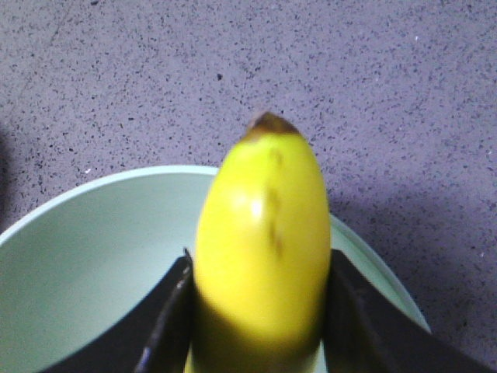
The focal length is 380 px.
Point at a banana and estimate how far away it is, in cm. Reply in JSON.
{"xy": [261, 260], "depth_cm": 8.6}
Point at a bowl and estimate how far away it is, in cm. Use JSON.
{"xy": [81, 259], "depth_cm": 18.6}
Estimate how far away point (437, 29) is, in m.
0.27
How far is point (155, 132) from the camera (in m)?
0.27
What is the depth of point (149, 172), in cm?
15.4
